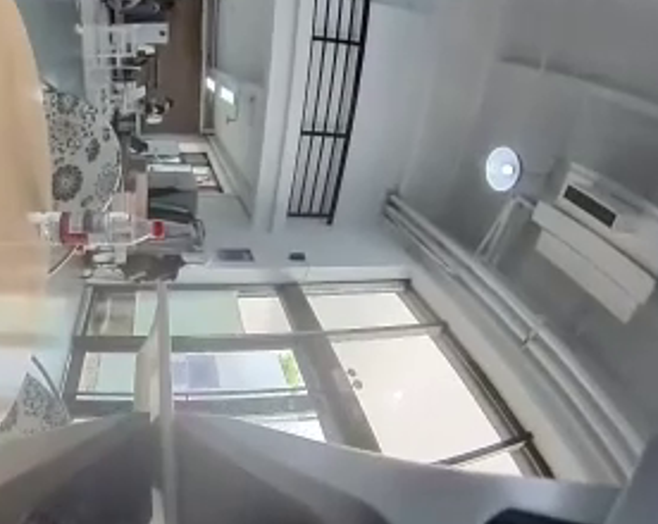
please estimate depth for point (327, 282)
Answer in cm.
Approximately 455.4 centimeters.
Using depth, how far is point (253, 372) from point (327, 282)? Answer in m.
Somewhere around 1.684 meters.
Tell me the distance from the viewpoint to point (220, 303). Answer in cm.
I'd say 376.8 centimeters.
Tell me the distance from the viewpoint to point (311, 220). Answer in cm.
Close to 524.5 centimeters.
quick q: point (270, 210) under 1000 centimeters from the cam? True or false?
true
